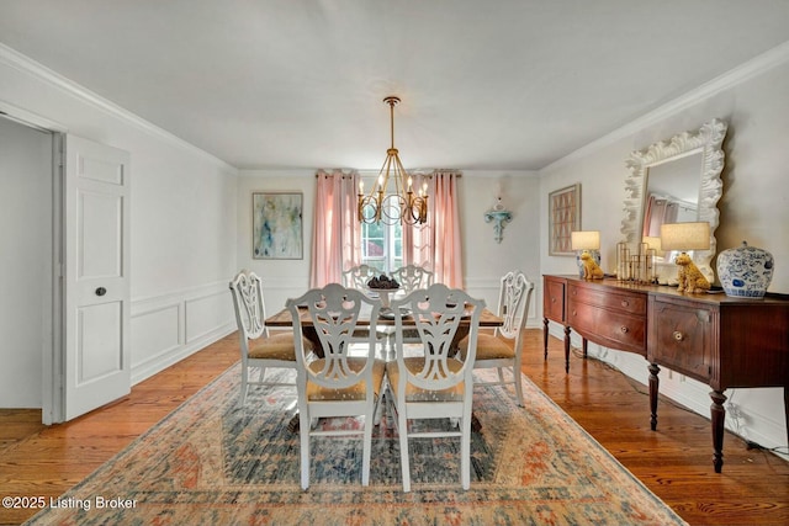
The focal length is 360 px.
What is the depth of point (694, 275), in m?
2.398
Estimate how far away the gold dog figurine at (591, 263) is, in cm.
340.8
